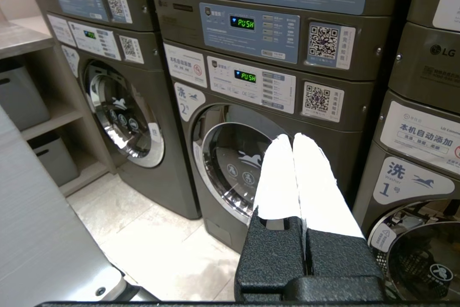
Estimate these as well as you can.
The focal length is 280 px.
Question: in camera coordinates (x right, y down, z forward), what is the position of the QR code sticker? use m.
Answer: (0.115, -0.253, 0.583)

